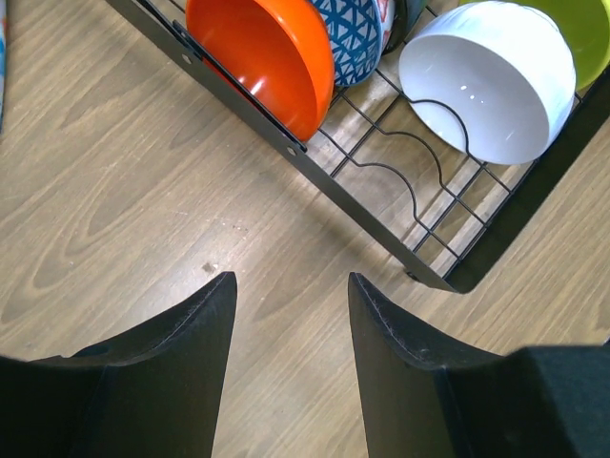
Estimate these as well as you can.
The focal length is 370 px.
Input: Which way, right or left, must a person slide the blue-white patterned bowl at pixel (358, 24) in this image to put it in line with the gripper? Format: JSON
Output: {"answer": "left"}
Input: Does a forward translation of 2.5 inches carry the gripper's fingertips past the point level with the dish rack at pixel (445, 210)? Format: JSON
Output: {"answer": false}
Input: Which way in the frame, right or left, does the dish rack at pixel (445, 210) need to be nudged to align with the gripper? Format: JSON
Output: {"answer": "left"}
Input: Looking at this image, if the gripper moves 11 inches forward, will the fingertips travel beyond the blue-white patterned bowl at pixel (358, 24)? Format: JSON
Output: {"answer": true}
